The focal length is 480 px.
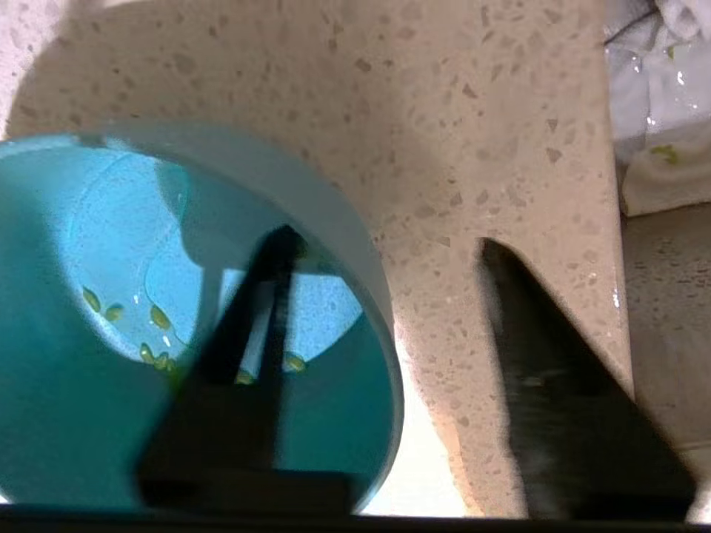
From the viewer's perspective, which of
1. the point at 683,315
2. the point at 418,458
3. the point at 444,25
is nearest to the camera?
the point at 444,25

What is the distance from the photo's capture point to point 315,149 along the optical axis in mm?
137

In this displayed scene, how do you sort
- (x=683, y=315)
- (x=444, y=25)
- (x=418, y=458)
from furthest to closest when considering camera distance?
(x=683, y=315) → (x=418, y=458) → (x=444, y=25)

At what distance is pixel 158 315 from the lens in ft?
0.516

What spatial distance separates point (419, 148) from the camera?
0.445ft

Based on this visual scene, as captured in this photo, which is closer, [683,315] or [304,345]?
[304,345]

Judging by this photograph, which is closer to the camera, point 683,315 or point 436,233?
point 436,233

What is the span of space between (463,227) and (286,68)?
67mm

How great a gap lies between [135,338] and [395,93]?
11.4 cm

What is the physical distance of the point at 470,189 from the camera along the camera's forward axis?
0.140 metres

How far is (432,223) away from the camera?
0.145 m

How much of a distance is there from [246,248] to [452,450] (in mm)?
106

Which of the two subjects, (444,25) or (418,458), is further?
(418,458)

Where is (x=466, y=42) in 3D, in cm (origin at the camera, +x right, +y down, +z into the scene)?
(2.8, -5.8, 12.4)

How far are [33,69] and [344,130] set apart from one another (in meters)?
0.088

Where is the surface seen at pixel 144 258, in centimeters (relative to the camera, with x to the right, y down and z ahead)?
(-6.6, -0.2, 14.9)

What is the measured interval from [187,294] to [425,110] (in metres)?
0.092

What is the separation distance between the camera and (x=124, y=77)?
131 mm

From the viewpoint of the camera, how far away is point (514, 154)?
135 mm

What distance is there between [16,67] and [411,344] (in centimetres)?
14.2

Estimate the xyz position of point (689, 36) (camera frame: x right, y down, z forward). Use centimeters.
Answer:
(21.2, -14.6, 30.8)

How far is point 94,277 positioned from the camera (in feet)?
0.495

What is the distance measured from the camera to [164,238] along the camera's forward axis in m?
0.146
